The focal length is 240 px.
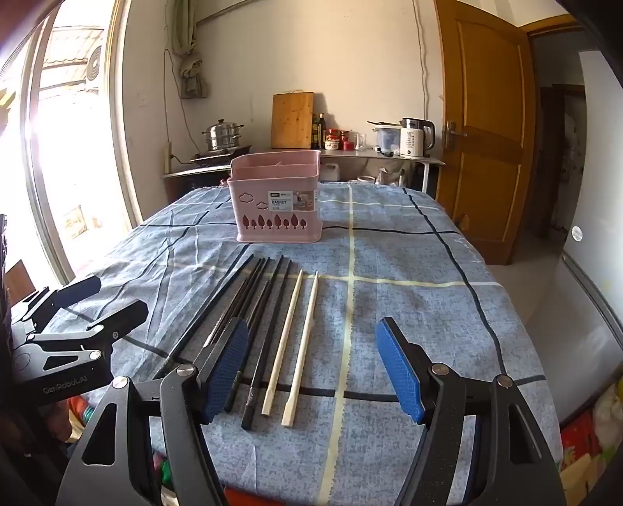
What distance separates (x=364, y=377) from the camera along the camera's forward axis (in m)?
0.18

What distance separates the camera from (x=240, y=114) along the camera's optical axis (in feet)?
5.24

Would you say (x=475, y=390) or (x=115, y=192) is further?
(x=115, y=192)

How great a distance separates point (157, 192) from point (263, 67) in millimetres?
1234

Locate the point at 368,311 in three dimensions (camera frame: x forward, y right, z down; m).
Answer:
(0.253, 0.064, 0.055)

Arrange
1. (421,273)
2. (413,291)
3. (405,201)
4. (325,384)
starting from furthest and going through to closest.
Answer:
(405,201) > (421,273) > (413,291) > (325,384)

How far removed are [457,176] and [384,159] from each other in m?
0.54

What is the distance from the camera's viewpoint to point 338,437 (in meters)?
0.14

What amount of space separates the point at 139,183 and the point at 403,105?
75.85 inches

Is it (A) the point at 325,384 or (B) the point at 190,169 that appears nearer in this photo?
(A) the point at 325,384

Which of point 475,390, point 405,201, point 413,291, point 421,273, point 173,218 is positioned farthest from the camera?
point 405,201

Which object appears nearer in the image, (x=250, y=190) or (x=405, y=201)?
(x=250, y=190)

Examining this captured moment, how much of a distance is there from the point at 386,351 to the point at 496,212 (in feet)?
6.00

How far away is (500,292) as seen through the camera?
0.25 meters

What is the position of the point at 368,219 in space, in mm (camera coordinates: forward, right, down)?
(465, 118, -84)

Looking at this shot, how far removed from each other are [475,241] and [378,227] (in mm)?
1508

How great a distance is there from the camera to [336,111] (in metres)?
1.50

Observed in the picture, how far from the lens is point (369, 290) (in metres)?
0.28

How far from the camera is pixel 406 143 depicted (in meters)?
1.16

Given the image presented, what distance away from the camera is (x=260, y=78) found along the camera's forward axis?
142.2 centimetres

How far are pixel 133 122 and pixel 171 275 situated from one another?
1481 millimetres

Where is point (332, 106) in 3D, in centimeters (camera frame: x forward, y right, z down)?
(148.5, 16.5, -113.7)

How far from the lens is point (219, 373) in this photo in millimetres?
76
